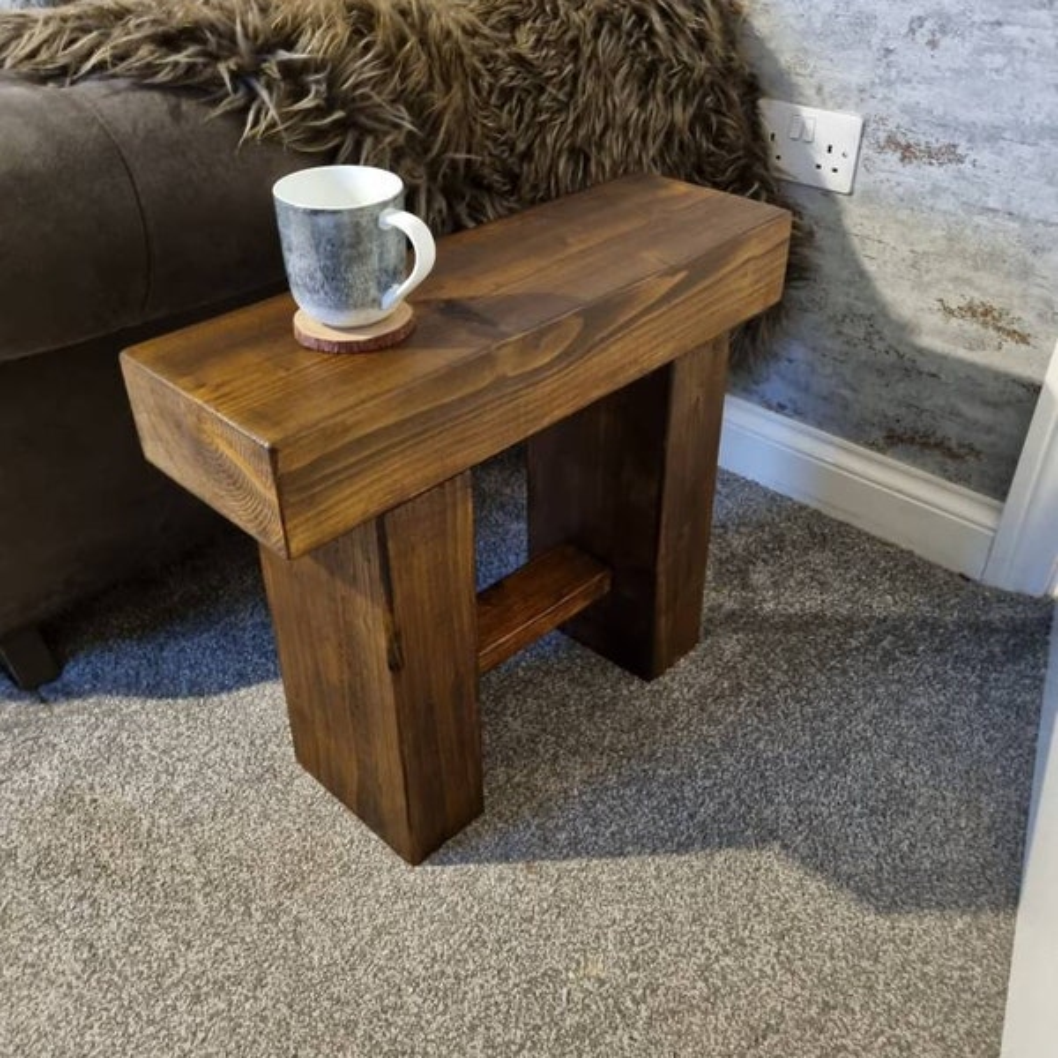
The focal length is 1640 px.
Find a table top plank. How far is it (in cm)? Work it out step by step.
Position in the image: (461, 357)
Endpoints: (164, 468), (789, 224)
Apparent span = sqrt((789 - 164)^2 + (468 - 224)^2) = 671 px
True span ≈ 47.9 cm
Distance = focal length * true span / apparent span = 1640 * 47.9 / 671 = 117.1 cm
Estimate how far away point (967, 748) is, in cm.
144.1
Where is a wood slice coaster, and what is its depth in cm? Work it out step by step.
Position in the image: (355, 334)
Endpoints: (295, 337), (413, 328)
Apparent span = sqrt((413 - 295)^2 + (337 - 328)^2) = 118 px
True span ≈ 8.3 cm
Distance = focal length * true span / apparent span = 1640 * 8.3 / 118 = 115.4 cm
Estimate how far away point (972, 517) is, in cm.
163.8
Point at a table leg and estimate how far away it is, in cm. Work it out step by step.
Position in the image: (388, 667)
Endpoints: (381, 515), (409, 861)
Apparent span = sqrt((409 - 381)^2 + (861 - 515)^2) = 347 px
True span ≈ 27.0 cm
Distance = focal length * true span / apparent span = 1640 * 27.0 / 347 = 127.6 cm
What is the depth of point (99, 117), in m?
1.22
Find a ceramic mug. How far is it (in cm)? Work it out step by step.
Position in the image: (350, 242)
Endpoints: (312, 168), (385, 318)
Apparent span = sqrt((385 - 312)^2 + (318 - 168)^2) = 167 px
True span ≈ 11.4 cm
Distance = focal length * true span / apparent span = 1640 * 11.4 / 167 = 112.0 cm
